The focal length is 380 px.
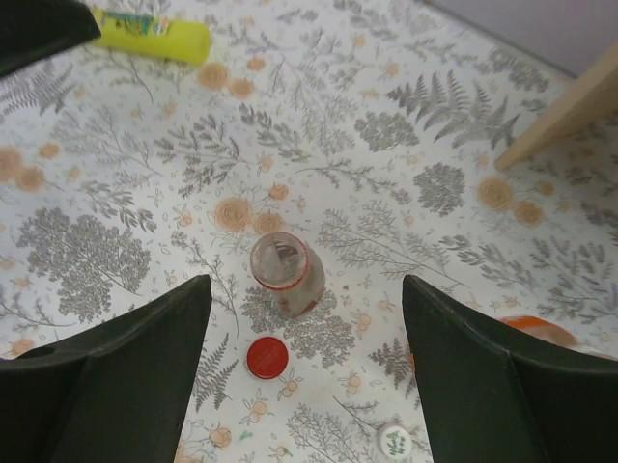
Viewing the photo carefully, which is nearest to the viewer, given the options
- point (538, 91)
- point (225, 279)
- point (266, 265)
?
point (266, 265)

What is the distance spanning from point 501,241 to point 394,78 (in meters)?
0.23

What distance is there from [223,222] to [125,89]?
0.22 meters

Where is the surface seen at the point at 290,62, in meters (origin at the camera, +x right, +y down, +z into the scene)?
(-0.024, -0.214, 0.466)

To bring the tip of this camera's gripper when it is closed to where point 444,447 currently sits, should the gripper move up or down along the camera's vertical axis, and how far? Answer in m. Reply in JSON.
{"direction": "down", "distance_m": 0.038}

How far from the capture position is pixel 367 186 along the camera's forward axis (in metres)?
0.42

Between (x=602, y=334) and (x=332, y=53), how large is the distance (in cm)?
42.9

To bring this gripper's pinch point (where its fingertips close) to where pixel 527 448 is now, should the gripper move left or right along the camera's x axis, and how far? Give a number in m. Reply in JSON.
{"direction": "right", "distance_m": 0.040}

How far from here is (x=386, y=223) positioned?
0.41 metres

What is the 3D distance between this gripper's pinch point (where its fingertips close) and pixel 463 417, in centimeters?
7.4

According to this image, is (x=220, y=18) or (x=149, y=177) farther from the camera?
(x=220, y=18)

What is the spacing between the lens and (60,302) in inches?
15.35

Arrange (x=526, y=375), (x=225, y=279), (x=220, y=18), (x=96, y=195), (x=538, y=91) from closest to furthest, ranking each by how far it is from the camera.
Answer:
(x=526, y=375)
(x=225, y=279)
(x=96, y=195)
(x=538, y=91)
(x=220, y=18)

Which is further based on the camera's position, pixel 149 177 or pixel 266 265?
pixel 149 177

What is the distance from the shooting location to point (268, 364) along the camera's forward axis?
1.182ft

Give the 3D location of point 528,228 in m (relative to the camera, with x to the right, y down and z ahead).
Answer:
(0.236, -0.008, 0.405)

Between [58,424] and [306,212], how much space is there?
0.36 m

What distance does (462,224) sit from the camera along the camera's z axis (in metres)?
0.41

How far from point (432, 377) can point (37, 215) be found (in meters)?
0.46

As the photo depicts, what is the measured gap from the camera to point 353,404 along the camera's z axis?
360mm

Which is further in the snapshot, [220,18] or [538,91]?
[220,18]

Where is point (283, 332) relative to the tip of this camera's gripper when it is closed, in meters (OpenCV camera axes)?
(-0.025, 0.077, 0.230)

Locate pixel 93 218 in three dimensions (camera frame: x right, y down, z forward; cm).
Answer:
(-23.8, -1.9, 41.4)

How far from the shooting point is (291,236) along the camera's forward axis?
10.23 inches

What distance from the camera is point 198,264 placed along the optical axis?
0.40 meters

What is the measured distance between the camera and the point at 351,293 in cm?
38.9

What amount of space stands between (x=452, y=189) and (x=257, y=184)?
0.708 feet
